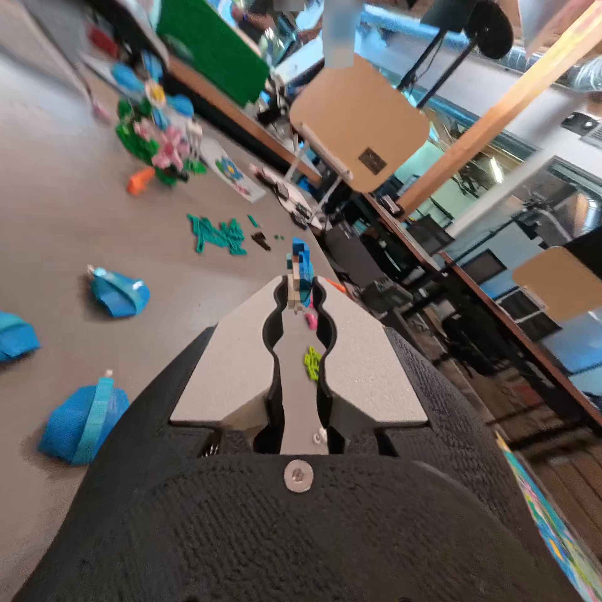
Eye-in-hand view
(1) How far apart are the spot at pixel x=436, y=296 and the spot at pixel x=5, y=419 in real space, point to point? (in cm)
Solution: approximately 221.9 centimeters
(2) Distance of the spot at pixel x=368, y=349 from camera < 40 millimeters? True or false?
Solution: false
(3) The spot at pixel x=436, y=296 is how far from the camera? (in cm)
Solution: approximately 198.5 centimeters
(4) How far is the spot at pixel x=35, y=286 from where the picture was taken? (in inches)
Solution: approximately 7.2 inches
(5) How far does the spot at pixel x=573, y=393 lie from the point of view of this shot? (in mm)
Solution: approximately 1130 millimeters
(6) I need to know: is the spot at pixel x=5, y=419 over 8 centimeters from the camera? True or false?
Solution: true
